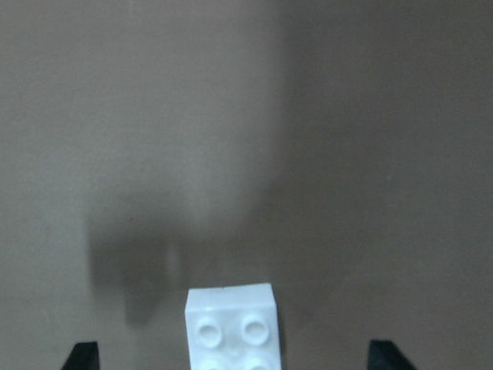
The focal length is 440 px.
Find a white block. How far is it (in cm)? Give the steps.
Pixel: (231, 320)
Endpoints: (188, 342), (277, 335)
Size in the image = √((277 − 188)² + (342 − 335)²) = 89 px
Physical size ≈ 3.2 cm
Depth = focal length × physical size ÷ size in the image = 440 × 3.2 ÷ 89 = 15.8 cm
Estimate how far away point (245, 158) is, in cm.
16.7
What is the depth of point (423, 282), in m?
0.17
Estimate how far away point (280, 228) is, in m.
0.17
